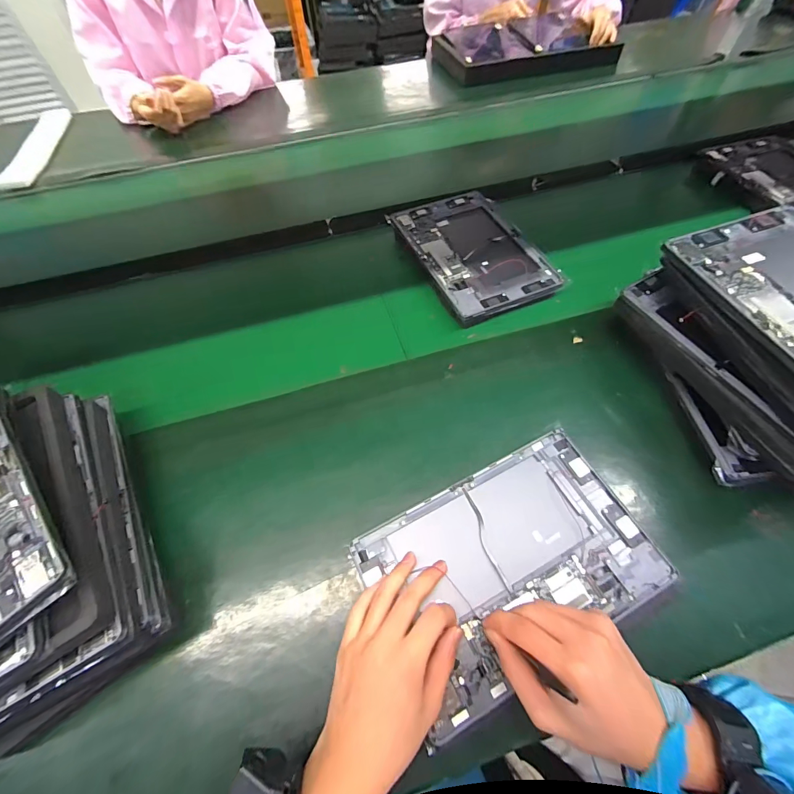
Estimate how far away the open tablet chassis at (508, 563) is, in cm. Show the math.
Edge pixels: (427, 749), (678, 573)
Actual size ≈ 28.6 cm
Size in pixels = √((678 − 427)² + (749 − 573)²) = 307 px
Focal length ≈ 370 px
Distance from the camera = focal length × actual size ÷ size in pixels = 370 × 28.6 ÷ 307 = 34.5 cm
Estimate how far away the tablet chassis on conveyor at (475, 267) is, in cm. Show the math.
Edge pixels: (387, 217), (564, 284)
Actual size ≈ 29.3 cm
Size in pixels = √((564 − 387)² + (284 − 217)²) = 189 px
Distance from the camera = focal length × actual size ÷ size in pixels = 370 × 29.3 ÷ 189 = 57.4 cm
